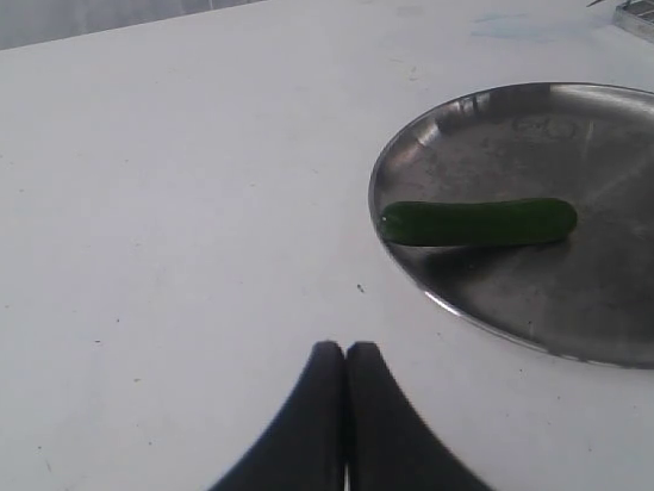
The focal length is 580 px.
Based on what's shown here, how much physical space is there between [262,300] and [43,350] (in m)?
0.11

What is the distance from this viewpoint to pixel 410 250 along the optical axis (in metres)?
0.33

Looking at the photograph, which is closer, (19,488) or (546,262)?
(19,488)

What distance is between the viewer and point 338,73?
20.60 inches

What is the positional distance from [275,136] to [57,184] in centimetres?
15.9

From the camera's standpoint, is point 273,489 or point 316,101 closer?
point 273,489

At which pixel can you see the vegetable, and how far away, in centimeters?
(480,222), 31.5 centimeters

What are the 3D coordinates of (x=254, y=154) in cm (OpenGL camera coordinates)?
(-5.3, 6.6, -42.5)

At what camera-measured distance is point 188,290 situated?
1.061 ft

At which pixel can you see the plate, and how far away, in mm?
(624,279), 300 mm

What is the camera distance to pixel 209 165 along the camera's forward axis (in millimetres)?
421

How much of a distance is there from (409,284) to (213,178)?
170 millimetres

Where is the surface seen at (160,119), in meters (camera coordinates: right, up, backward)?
(-0.138, 0.104, -0.486)

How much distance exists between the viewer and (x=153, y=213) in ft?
1.25

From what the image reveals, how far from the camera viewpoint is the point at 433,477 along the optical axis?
72 millimetres

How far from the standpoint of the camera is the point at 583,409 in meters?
0.25

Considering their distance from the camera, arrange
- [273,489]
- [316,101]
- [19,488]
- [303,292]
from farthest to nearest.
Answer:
[316,101] → [303,292] → [19,488] → [273,489]

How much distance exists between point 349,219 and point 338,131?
108mm

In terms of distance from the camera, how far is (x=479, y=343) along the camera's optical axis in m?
0.28
